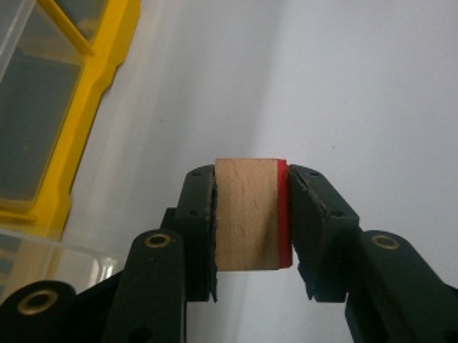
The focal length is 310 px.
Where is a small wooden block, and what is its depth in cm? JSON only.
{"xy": [252, 242], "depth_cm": 8.7}
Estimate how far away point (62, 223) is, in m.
0.21
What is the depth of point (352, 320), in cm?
7.0
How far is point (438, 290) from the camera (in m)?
0.05
